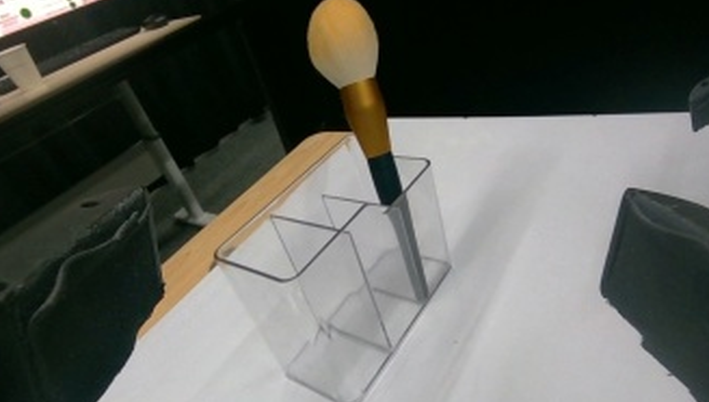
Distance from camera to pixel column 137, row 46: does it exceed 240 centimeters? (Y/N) N
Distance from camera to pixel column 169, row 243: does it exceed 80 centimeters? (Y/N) Y
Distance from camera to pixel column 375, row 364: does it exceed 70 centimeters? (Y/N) N
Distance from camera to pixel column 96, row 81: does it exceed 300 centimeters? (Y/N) N
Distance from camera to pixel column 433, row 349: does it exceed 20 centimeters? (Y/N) Y
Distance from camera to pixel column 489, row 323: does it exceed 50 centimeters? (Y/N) N
